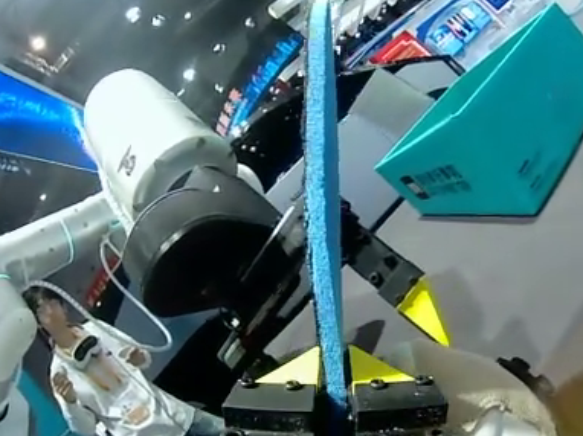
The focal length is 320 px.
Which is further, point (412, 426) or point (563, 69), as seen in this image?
point (563, 69)

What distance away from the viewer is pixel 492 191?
0.316 m

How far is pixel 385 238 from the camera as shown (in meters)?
0.743

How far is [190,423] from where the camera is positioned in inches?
46.73

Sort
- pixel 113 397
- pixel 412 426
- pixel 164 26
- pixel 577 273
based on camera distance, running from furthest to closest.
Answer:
pixel 164 26 → pixel 113 397 → pixel 577 273 → pixel 412 426

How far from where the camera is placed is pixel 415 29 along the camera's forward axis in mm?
5933

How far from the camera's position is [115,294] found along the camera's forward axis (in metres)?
2.822

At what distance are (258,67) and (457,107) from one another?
252.44 inches

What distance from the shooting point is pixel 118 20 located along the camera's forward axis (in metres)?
4.171

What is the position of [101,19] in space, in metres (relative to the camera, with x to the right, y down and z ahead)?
(-3.277, -3.282, 3.937)

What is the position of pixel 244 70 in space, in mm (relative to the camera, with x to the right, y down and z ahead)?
(-1042, -3067, 6258)

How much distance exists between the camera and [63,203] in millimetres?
5527

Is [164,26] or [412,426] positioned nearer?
[412,426]

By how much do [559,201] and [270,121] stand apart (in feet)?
8.271

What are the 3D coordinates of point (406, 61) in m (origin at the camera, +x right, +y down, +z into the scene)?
(0.983, -1.418, 2.527)

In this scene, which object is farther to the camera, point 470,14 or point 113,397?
point 470,14

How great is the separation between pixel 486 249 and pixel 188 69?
676.6cm

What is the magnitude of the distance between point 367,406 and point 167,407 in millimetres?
1465

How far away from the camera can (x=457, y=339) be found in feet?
0.827

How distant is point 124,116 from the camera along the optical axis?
24.1 cm

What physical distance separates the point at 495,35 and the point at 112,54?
23.470 ft

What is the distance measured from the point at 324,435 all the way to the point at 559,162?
36.7cm

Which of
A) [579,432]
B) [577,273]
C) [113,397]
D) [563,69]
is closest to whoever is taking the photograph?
[579,432]
